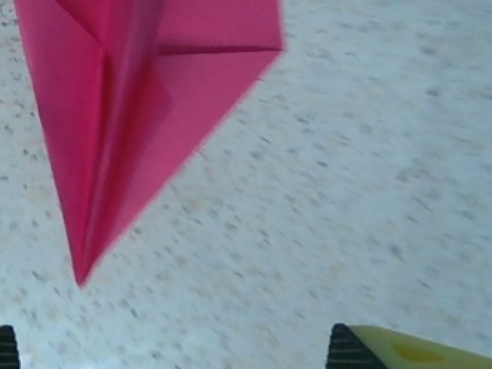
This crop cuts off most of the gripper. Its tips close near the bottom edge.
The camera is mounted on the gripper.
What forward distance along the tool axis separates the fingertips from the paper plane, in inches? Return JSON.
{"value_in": 6}
